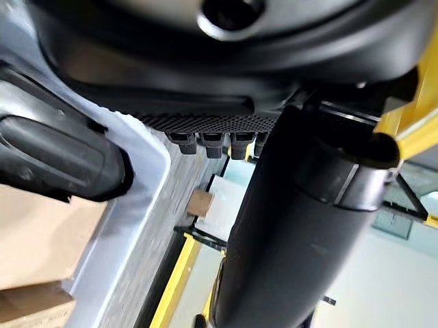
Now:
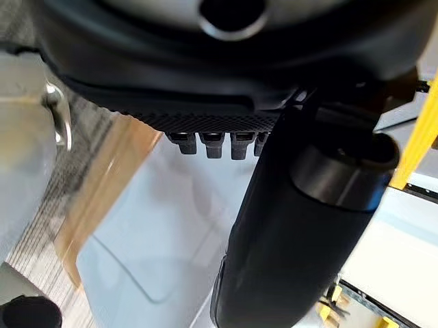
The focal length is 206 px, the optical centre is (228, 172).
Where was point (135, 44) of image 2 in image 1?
on the gripper
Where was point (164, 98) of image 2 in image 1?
on the gripper
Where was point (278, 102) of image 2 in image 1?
on the gripper
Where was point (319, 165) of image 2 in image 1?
on the gripper
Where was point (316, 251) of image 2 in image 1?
on the gripper
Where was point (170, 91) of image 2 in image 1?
on the gripper
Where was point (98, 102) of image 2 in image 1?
on the gripper
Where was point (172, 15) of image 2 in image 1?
on the gripper
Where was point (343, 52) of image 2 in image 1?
on the gripper
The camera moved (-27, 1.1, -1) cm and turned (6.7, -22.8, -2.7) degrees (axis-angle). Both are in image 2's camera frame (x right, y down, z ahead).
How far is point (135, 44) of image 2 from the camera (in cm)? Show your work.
Same point in image 1: it moves with the camera, so can't triangulate
Depth ≈ 4.7 cm
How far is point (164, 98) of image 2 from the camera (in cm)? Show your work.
Same point in image 1: it moves with the camera, so can't triangulate
Depth ≈ 6.0 cm
